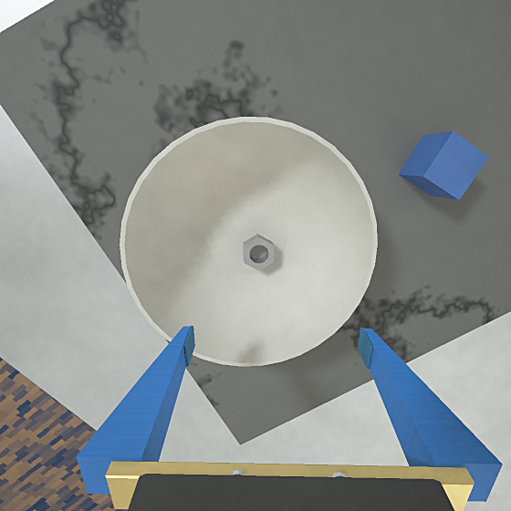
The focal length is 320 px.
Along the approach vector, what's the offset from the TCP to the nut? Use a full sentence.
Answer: The along-axis distance from the fingertips to the nut works out to 96 mm.
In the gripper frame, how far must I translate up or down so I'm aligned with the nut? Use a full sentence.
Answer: In the wrist view, the vertical jog that puts the tool tip in line with the nut is 9 mm up.
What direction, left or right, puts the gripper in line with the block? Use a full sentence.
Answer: To reach the block, the hand has to go right.
